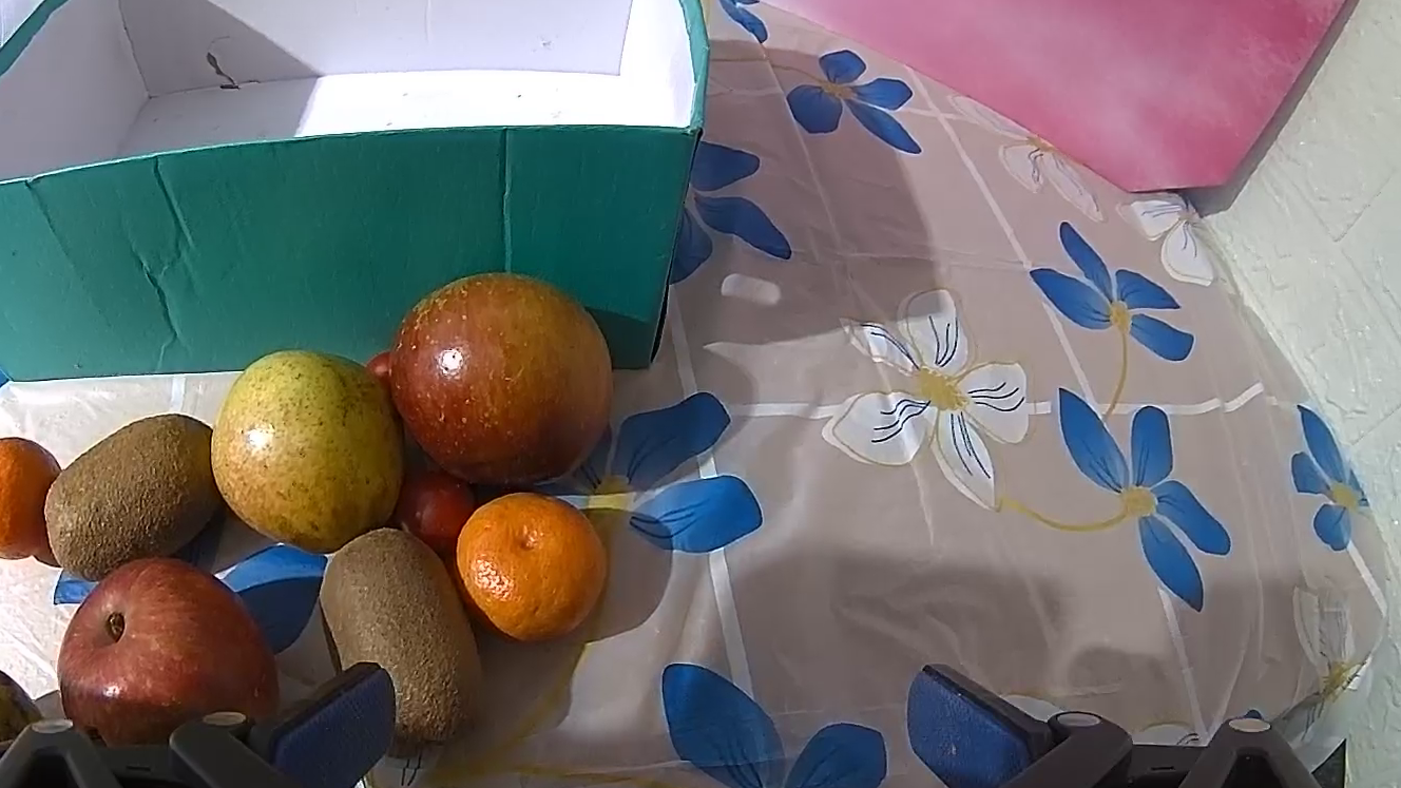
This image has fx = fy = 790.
Calling sorted(objects, key=lambda o: o.y) on pixel coordinates with y pointing down, which is last, the dark red apple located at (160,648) or the small red fruit located at (436,500)? Return JSON.
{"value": "the dark red apple"}
With the photo rotated by one half turn, is the dark red apple to the right or left of the tangerine located at (530,558)? Return JSON.
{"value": "right"}
If this image were mirrored top-to-bottom, would the tangerine located at (530,558) then be to the left or right of the dark red apple? Return JSON.
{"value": "right"}
Suppose the gripper picks items starting from the bottom of the frame and working up. Which of the small red fruit located at (436,500) or the dark red apple does it pick second? Return JSON.
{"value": "the small red fruit"}
